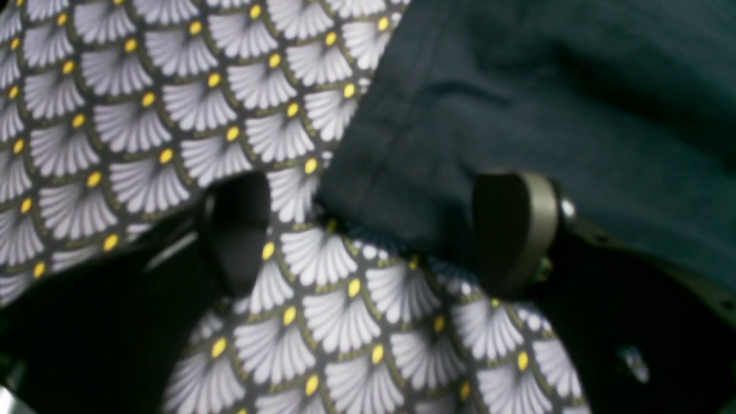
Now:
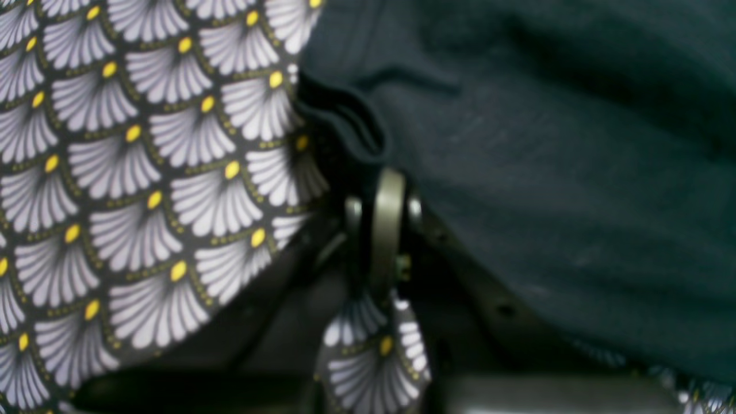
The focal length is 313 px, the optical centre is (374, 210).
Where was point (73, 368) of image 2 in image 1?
hidden
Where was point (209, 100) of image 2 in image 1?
[294, 106]
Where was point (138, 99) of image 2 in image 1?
[237, 105]
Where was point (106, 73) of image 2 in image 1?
[210, 83]
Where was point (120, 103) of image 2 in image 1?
[222, 108]
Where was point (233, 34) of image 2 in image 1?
[314, 52]
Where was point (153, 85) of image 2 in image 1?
[248, 94]
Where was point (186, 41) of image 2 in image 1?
[275, 57]
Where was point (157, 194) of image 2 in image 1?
hidden
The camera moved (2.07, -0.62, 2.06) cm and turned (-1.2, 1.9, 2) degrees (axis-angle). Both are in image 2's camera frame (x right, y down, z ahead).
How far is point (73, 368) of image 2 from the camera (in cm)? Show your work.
Match in image 1: hidden, so can't triangulate
Depth ~ 10.0 cm
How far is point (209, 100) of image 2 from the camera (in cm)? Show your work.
Match in image 1: (294, 106)
Lens distortion: small
Corrected for the turn = (294, 106) rotated by (1.2, -1.9, -2) degrees = (278, 101)
Parallax in x = 278 - 209 = 69 px
Pixels from centre = 278 - 374 = -96 px
Depth = (focal length * move right - pixels from centre * move ahead) / parallax = (313 * 2.07 - (-96) * 2.06) / 69 = (647.91 - (-197.76)) / 69 = 845.67 / 69 = 12.3 cm
